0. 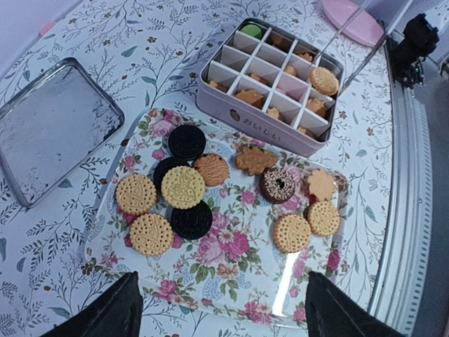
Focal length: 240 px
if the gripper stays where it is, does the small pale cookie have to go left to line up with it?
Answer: no
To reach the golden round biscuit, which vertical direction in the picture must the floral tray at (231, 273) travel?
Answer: up
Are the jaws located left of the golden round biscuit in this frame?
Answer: no
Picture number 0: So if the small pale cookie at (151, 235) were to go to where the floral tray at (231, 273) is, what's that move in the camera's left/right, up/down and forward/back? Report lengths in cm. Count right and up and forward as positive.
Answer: +8.6, -4.7, +1.0
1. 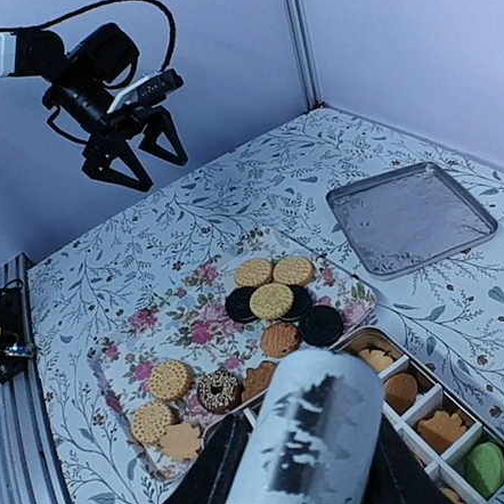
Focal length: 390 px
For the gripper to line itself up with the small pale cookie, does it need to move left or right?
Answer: left
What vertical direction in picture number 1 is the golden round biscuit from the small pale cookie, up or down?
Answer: up
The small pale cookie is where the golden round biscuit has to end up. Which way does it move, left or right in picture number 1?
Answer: left
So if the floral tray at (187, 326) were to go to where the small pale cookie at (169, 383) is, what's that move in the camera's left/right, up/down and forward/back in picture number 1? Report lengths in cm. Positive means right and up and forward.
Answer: -0.3, -4.5, -7.0
